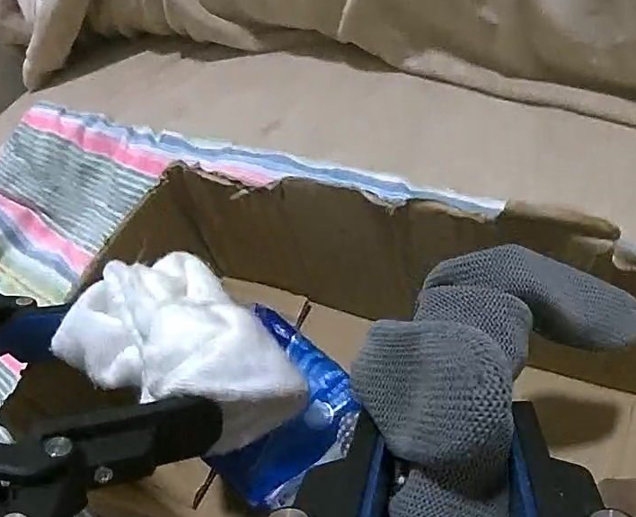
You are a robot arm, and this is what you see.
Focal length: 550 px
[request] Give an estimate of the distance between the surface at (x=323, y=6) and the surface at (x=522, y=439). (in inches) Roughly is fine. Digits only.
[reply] 15
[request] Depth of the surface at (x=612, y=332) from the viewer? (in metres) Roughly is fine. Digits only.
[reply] 0.12
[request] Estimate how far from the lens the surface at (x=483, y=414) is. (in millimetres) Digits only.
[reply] 91
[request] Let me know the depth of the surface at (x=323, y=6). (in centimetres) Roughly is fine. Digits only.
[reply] 40
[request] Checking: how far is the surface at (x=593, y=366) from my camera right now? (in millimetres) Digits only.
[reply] 168
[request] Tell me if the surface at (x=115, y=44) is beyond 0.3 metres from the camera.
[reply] yep
